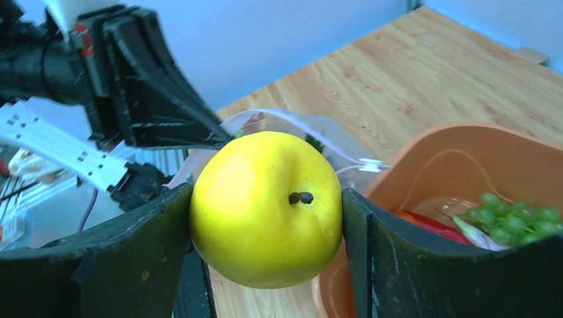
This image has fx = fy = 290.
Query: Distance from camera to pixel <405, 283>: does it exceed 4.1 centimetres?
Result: Yep.
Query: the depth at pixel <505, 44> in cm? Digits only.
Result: 59.0
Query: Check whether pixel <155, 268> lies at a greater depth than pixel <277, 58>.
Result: Nope.
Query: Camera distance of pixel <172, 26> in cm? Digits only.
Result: 63.2
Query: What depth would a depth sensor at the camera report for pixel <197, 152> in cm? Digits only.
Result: 26.0
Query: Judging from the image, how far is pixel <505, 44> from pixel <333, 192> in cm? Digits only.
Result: 69.1
